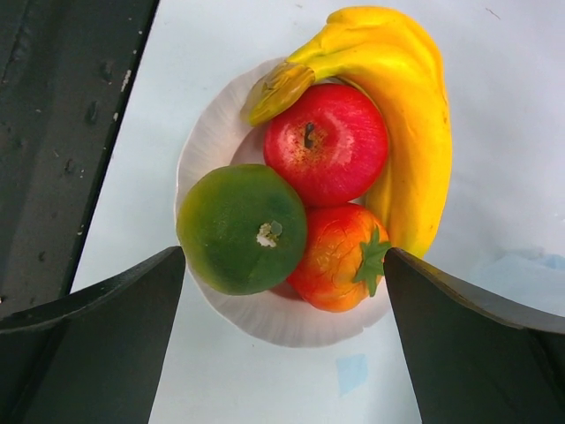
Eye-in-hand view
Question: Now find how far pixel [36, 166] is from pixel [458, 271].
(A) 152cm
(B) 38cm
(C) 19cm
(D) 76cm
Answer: B

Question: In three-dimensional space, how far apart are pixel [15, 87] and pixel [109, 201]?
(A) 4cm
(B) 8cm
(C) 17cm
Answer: B

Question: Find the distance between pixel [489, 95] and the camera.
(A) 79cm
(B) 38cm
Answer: B

